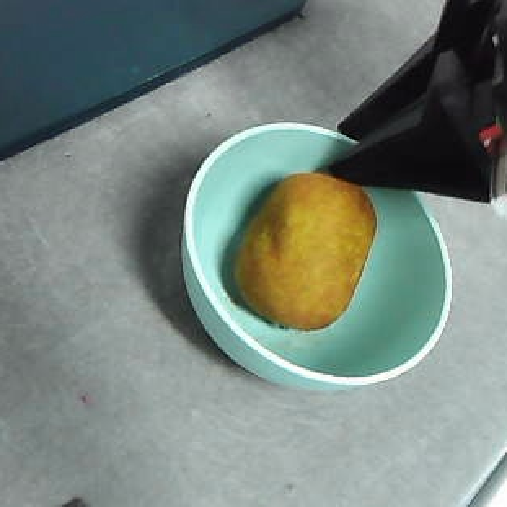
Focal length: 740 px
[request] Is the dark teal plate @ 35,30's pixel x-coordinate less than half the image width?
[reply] yes
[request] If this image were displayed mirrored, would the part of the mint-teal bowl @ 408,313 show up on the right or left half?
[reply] left
